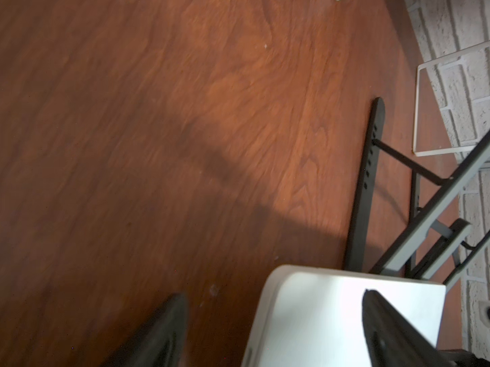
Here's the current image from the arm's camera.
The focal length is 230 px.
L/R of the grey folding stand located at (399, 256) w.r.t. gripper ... Right
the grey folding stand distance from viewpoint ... 18.7 centimetres
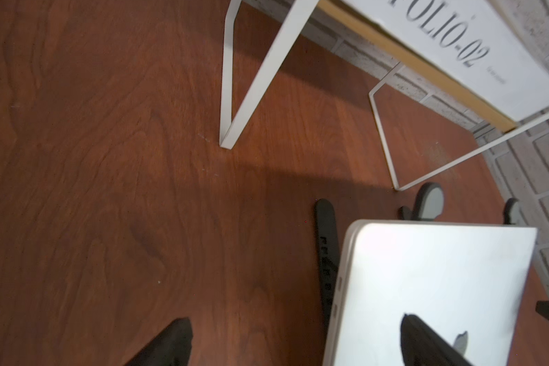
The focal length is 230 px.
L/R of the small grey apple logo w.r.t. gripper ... Right
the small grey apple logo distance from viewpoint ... 19.6 centimetres
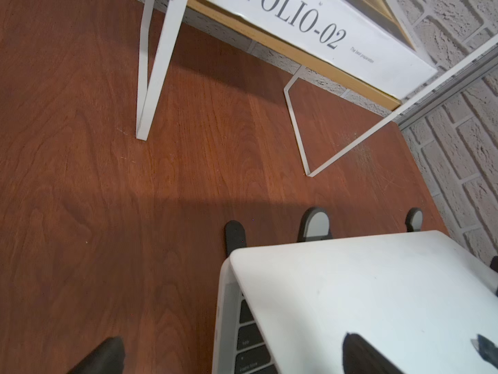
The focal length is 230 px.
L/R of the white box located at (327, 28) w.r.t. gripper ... Right
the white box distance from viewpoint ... 19.5 centimetres
